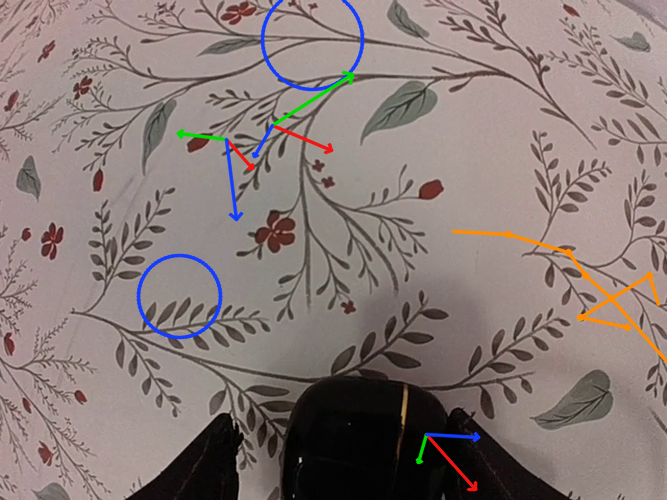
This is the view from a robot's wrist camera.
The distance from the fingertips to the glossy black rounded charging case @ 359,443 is 1.8 cm.
